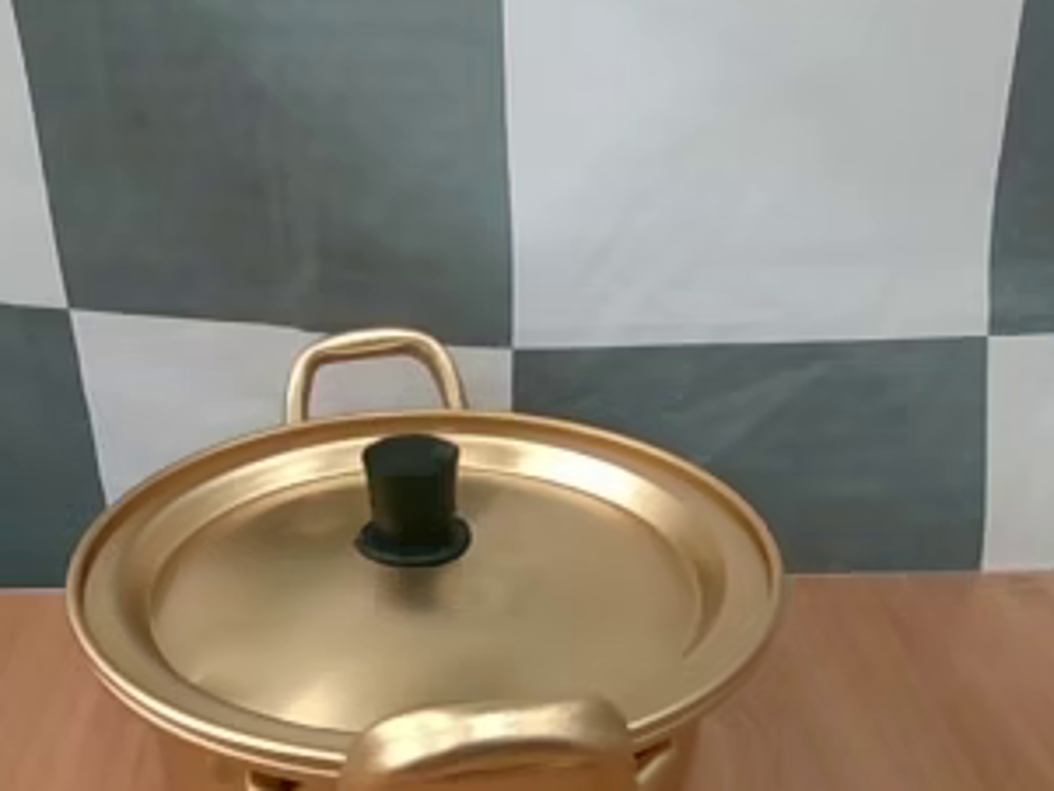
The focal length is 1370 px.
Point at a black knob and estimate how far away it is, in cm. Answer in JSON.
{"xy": [411, 526], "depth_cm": 32.3}
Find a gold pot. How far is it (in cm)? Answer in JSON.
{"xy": [428, 645], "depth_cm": 30.0}
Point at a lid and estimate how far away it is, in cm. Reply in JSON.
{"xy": [320, 579], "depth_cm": 32.6}
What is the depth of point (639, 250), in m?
0.434
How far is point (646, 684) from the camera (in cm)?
28.7
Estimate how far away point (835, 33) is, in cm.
41.5
